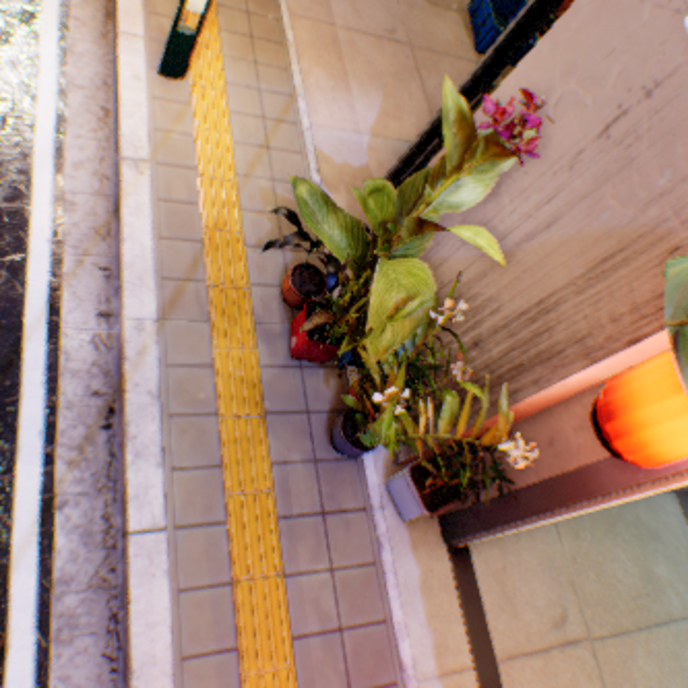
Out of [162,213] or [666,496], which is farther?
[666,496]

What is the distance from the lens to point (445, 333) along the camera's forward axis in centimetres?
444

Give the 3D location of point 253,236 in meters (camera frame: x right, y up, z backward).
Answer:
(-0.74, 0.88, -5.22)

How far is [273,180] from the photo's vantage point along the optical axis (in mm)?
5549

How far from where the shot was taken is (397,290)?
3.90 metres

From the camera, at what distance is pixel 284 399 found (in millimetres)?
4780

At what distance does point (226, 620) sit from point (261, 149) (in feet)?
12.0

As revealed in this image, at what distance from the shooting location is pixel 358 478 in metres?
4.81

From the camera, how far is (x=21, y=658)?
146 inches

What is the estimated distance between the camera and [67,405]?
4277mm

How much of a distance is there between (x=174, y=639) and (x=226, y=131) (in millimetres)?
3851

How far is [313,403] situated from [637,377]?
2404mm

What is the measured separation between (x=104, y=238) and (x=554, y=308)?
324cm

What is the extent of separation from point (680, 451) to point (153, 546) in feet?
9.42

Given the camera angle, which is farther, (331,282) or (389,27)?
(389,27)

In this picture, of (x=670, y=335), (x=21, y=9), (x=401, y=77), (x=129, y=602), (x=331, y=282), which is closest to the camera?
(x=670, y=335)

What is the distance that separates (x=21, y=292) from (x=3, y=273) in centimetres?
18

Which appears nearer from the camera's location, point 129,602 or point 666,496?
point 129,602

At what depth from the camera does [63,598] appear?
3.88 meters

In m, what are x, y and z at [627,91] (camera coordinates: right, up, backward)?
(1.38, 1.24, -3.16)

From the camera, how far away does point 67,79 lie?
17.2 feet

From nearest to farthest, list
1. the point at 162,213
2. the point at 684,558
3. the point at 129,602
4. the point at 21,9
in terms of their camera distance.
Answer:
the point at 129,602 → the point at 162,213 → the point at 21,9 → the point at 684,558

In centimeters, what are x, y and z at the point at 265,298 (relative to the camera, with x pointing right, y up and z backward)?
(-61, 37, -504)
